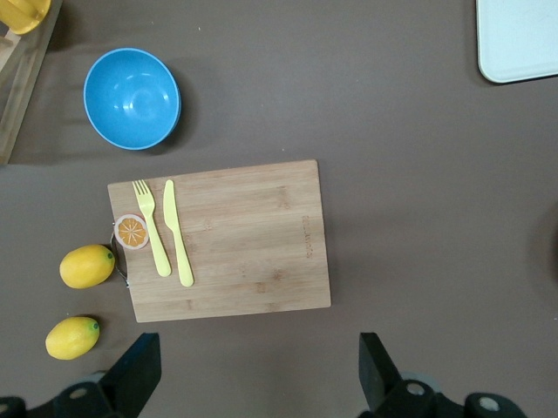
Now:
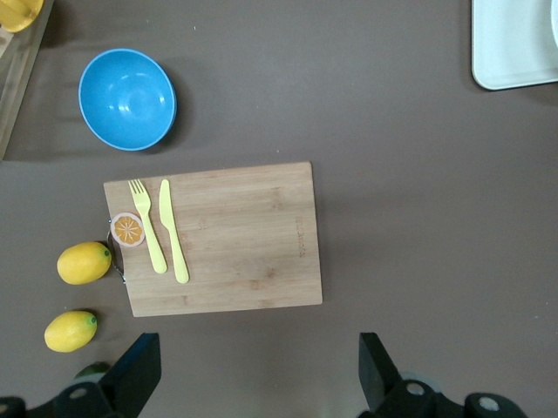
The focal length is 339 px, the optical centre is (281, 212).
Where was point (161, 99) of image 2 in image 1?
[166, 98]
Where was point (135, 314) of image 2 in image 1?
[138, 320]
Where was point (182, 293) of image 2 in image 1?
[187, 297]
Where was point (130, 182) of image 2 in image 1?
[134, 183]
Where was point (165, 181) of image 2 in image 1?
[169, 181]
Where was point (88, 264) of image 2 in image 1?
[91, 267]
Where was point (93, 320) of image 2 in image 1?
[96, 326]
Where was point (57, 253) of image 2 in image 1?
[60, 257]
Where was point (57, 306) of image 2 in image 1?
[59, 313]
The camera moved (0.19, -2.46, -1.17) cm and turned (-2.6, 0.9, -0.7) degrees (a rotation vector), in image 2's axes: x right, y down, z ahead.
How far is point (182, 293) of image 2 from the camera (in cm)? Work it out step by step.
In image 1: (187, 297)
Lens distortion: small
Without the rotation = (187, 297) rotated by (2.6, -0.9, 0.7) degrees = (181, 280)
Disparity in y = 280 - 293 = -13 px
Pixels from centre = 280 - 212 = 68 px
Depth = (focal length * move down - pixels from centre * move ahead) / disparity = (339 * (-2.46) - 68 * (-1.17)) / (-13) = (-833.94 - (-79.56)) / (-13) = -754.38 / (-13) = 58.0 cm
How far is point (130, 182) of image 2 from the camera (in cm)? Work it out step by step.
In image 1: (134, 183)
Lens distortion: small
Without the rotation = (134, 183) rotated by (2.6, -0.9, 0.7) degrees = (127, 165)
Disparity in y = 165 - 182 = -17 px
Pixels from centre = 165 - 212 = -47 px
Depth = (focal length * move down - pixels from centre * move ahead) / disparity = (339 * (-2.46) - (-47) * (-1.17)) / (-17) = (-833.94 - 54.99) / (-17) = -888.93 / (-17) = 52.3 cm
